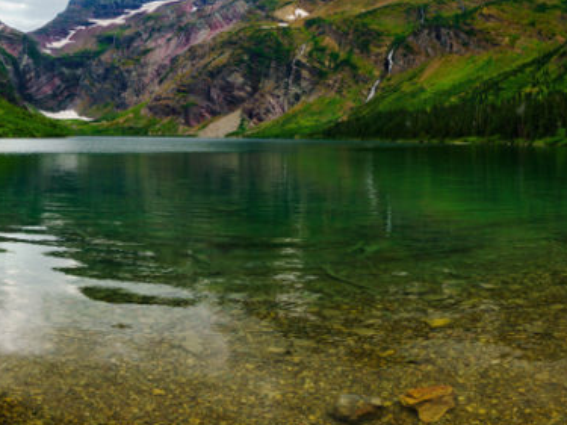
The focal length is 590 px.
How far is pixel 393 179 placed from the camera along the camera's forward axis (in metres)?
79.1

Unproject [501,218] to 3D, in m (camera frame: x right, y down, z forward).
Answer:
(15.22, 0.27, 44.78)

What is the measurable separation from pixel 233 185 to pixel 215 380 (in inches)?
2176

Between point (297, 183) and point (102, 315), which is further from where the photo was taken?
point (297, 183)

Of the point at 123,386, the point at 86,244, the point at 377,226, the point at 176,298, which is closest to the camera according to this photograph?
the point at 123,386

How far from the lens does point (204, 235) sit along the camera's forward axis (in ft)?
115

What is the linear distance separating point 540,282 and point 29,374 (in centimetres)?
1987

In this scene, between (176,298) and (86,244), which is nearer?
(176,298)

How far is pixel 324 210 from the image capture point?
4738cm

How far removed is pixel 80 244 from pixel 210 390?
65.9 feet

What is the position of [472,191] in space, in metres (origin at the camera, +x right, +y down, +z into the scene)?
(19.29, -2.40, 64.78)

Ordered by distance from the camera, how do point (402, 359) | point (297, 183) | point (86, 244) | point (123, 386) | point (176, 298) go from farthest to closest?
point (297, 183)
point (86, 244)
point (176, 298)
point (402, 359)
point (123, 386)

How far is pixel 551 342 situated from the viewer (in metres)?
17.7

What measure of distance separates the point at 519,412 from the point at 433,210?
1423 inches

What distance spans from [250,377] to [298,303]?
7.02m

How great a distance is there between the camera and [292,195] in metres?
58.5

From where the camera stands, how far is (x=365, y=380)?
1435 centimetres

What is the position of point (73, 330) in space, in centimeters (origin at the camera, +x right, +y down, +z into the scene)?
(-610, 340, 1692)

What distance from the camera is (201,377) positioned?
46.1ft

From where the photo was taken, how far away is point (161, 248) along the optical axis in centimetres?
3058

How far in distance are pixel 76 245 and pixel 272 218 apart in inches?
628

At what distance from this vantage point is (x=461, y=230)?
38683 mm

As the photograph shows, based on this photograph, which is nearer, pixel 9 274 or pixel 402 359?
pixel 402 359
